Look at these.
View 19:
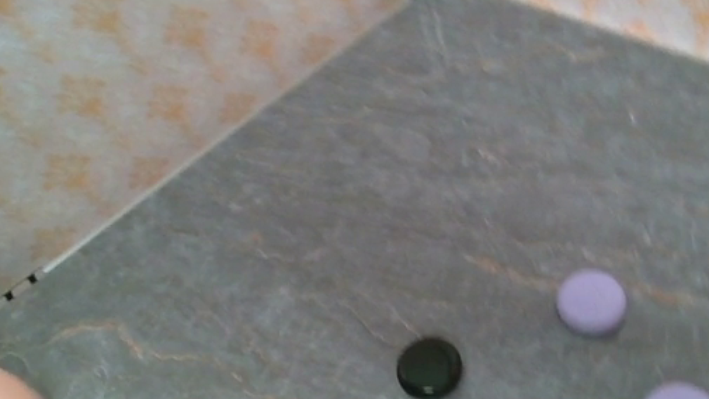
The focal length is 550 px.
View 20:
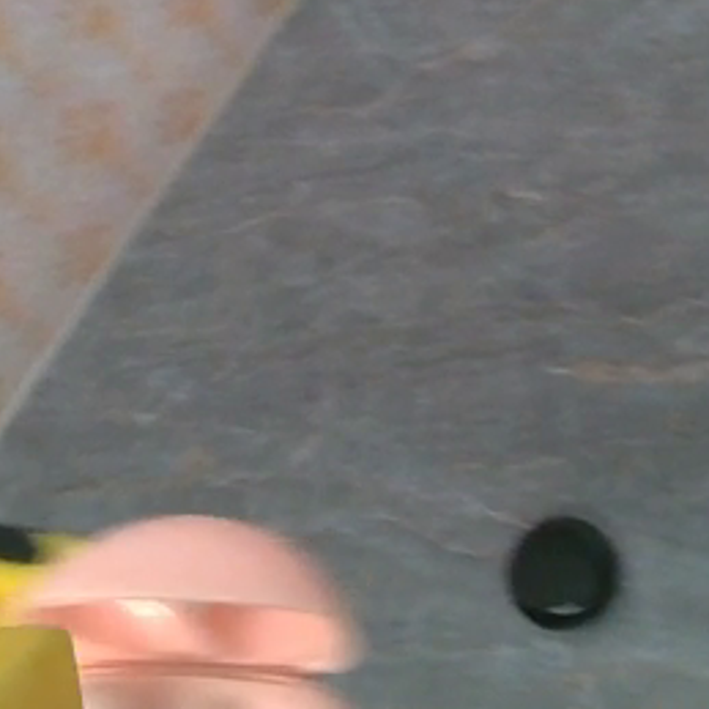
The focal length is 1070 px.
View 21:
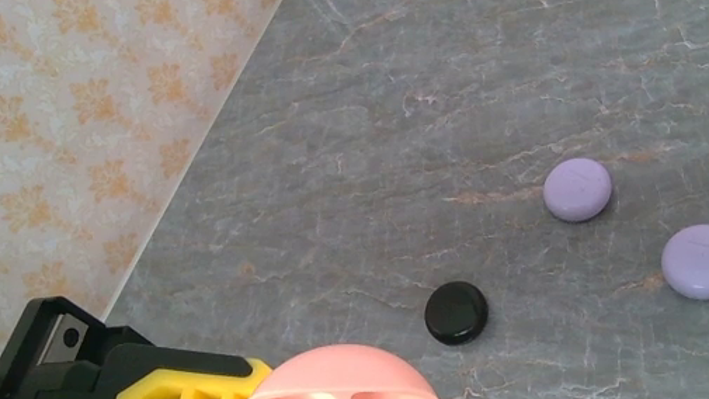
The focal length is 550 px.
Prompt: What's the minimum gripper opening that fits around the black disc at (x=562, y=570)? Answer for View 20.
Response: ~4.8 cm

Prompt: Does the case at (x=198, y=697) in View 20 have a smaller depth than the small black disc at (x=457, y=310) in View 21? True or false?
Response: true

